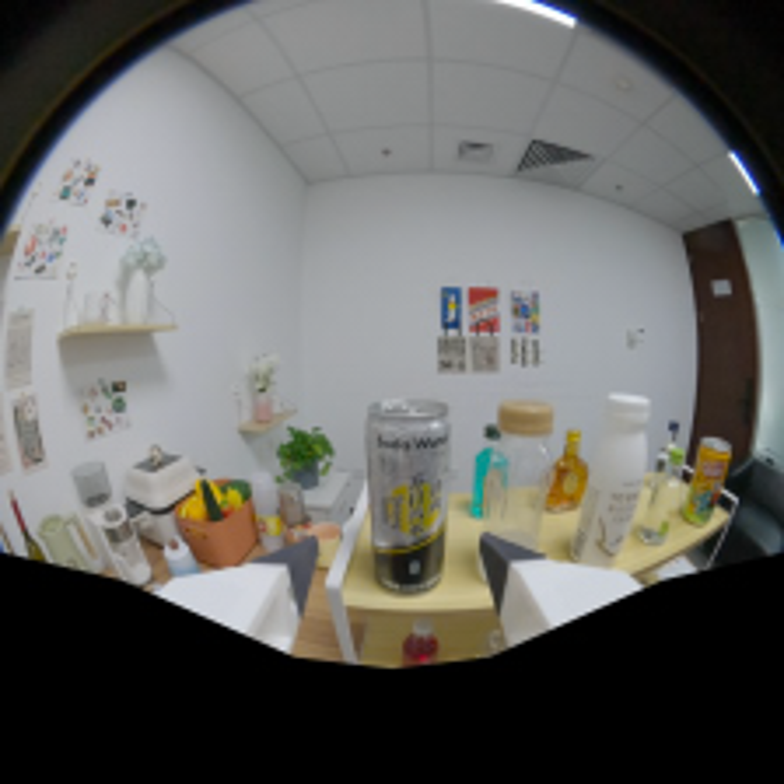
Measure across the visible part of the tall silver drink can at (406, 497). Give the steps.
True span ≈ 4.9 cm
Opposite edges: (369, 497), (446, 497)
Span in pixels = 446 - 369 = 77 px
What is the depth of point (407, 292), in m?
1.910
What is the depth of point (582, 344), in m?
1.841
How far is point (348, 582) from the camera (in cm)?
21.0
